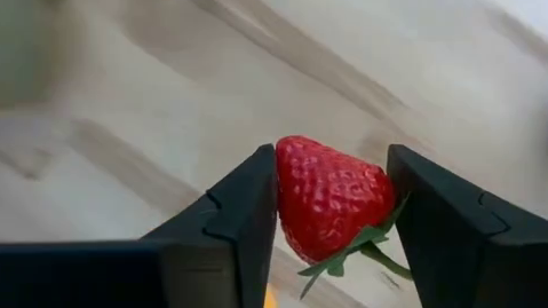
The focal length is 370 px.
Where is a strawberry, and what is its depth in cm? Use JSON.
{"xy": [336, 191], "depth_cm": 8.7}
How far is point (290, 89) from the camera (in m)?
0.199
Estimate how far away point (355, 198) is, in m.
0.086
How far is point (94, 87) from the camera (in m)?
0.194
